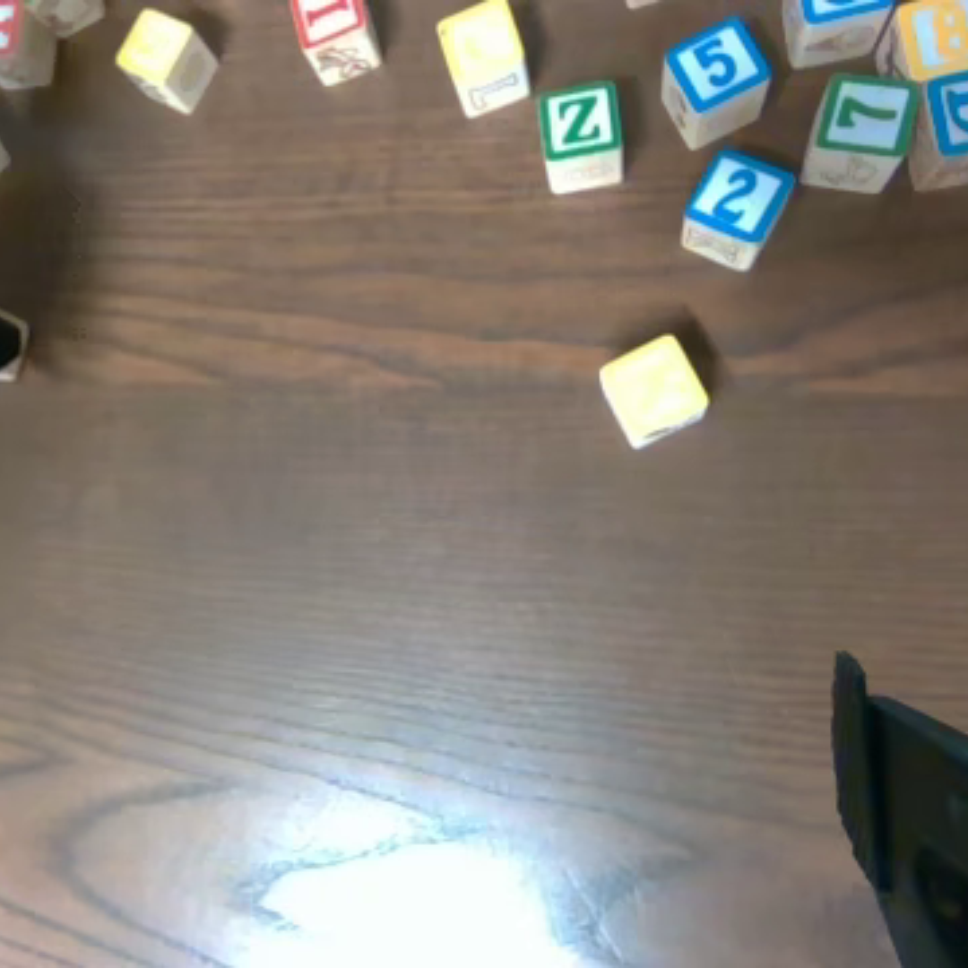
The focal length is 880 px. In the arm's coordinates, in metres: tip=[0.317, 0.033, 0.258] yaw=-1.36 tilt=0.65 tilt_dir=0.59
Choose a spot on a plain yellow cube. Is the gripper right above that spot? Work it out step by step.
Plain yellow cube: at (657, 393)
Where the gripper would land: (551, 674)
Offset right in the picture: about 0.044 m
Offset up in the picture: about 0.104 m
Picture right, in the arm's axes = (cos(yaw), sin(yaw)) = (cos(-1.36), sin(-1.36)) = (0.209, -0.978)
Picture up, in the arm's axes = (-sin(yaw), cos(yaw)) = (0.978, 0.209)
Move = offset right * picture right + offset up * picture up = 0.044 * (0.209, -0.978) + 0.104 * (0.978, 0.209) = (0.111, -0.021) m
New position = tip + move = (0.317, 0.033) + (0.111, -0.021) = (0.428, 0.012) m
Length of the move = sqrt(0.111^2 + (-0.021)^2) = 0.113 m
Lined up (within 0.02 m)? 0.113 >= 0.02, so no
